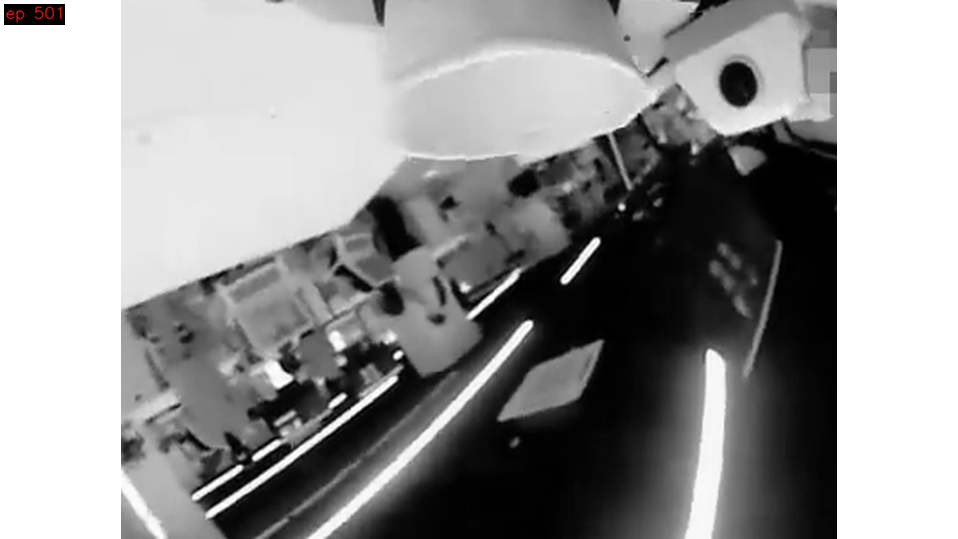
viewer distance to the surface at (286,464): 13.6 ft.
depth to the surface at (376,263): 10.0 ft.
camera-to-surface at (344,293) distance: 11.9 ft.
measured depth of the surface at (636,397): 9.2 ft.
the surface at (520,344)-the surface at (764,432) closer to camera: The surface at (764,432).
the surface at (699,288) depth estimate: 2.3 ft.
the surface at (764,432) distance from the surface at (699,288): 6.0 ft.
